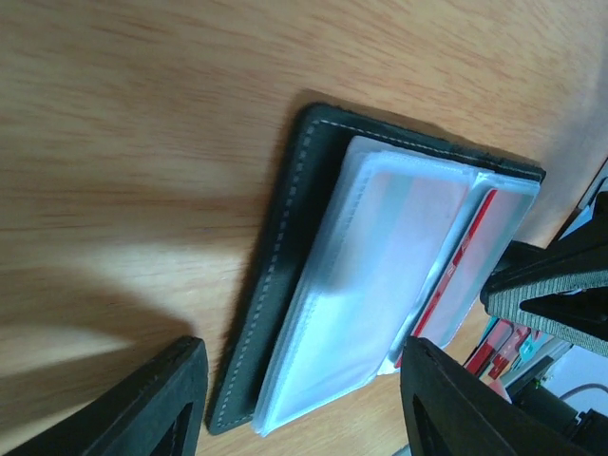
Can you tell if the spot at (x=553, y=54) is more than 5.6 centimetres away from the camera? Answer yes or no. Yes.
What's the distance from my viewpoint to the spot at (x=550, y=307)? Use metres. Roughly 0.188 metres.
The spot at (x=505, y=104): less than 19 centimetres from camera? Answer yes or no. Yes.
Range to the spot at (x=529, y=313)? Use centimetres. I'd estimate 18.1 centimetres.
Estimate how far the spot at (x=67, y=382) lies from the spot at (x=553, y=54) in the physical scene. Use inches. 7.3 inches or so.
